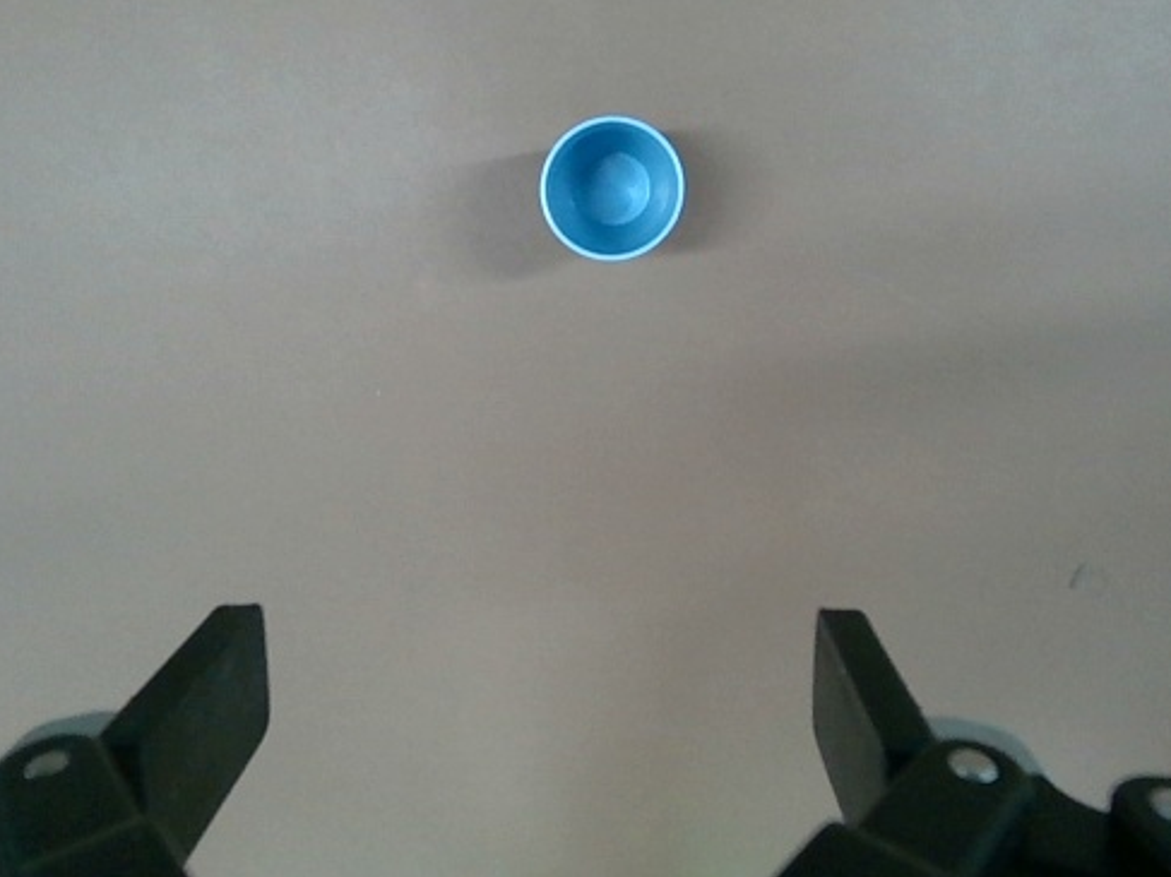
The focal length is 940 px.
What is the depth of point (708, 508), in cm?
63.4
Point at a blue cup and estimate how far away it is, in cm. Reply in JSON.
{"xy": [609, 188], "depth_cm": 59.4}
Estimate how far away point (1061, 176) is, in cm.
60.6
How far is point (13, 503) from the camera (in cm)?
63.4
